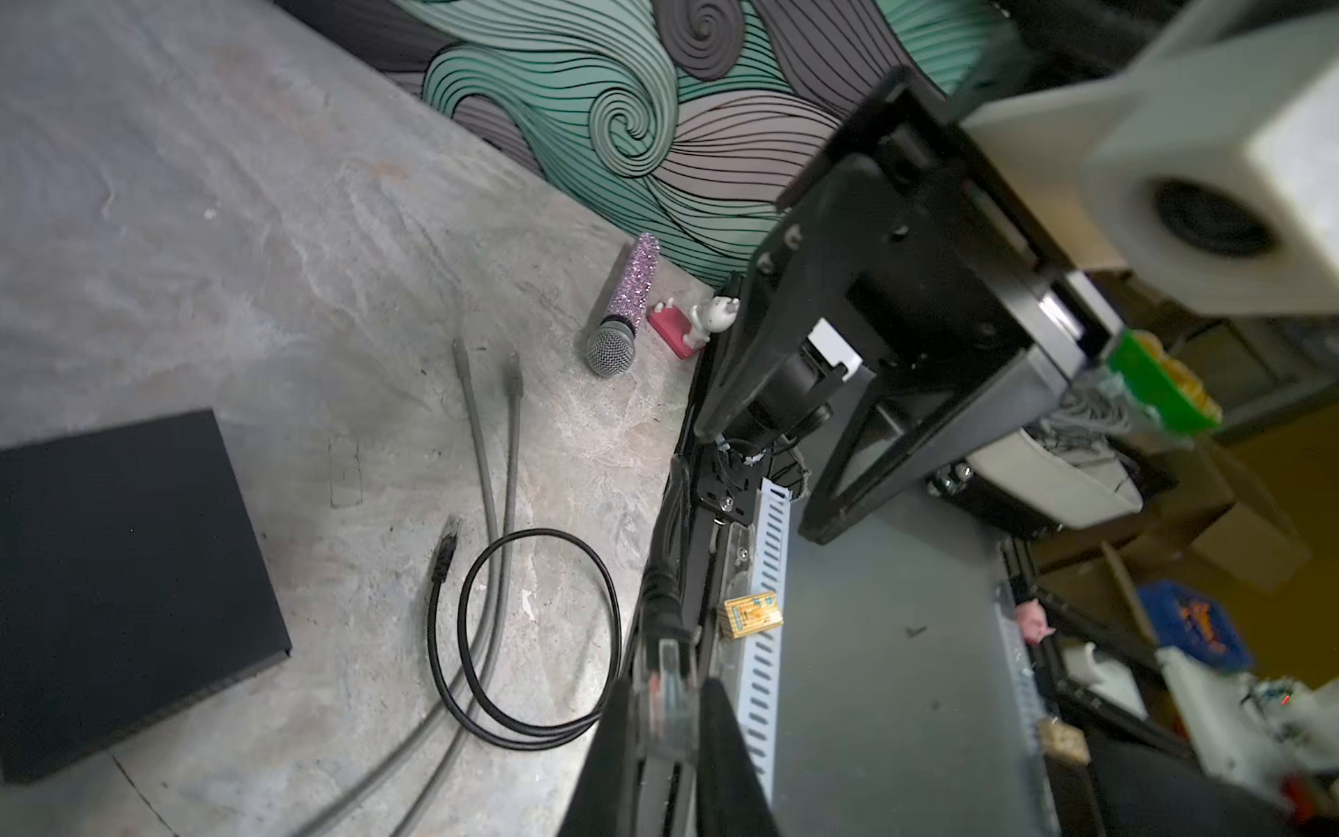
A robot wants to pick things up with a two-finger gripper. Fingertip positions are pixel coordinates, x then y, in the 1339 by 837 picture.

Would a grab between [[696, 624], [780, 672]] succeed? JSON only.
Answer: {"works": false, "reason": "slips"}

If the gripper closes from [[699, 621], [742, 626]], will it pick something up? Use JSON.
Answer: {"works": false, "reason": "finger_hits_object"}

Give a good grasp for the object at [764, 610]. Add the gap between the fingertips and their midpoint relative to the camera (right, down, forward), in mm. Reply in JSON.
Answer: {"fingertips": [[736, 589], [754, 648]], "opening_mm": 50, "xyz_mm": [78, 160, 429]}

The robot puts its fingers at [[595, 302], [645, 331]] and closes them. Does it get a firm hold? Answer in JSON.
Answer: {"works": true}

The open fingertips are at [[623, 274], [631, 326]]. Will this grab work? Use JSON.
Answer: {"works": false, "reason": "too_narrow"}

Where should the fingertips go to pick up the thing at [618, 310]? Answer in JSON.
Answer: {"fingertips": [[602, 294], [646, 316]]}

